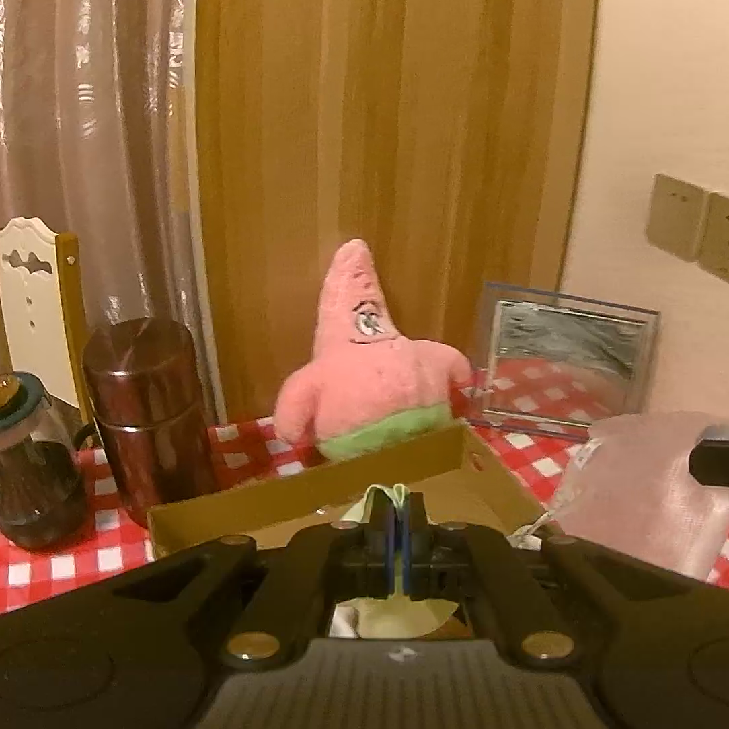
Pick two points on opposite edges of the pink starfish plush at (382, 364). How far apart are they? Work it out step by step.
True size ≈ 15.8 cm
Edges: (314, 337), (449, 391)
Apparent size = √((449 − 314)² + (391 − 337)²) = 145 px
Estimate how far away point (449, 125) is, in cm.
52.5
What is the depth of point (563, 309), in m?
0.564
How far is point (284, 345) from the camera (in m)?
0.587
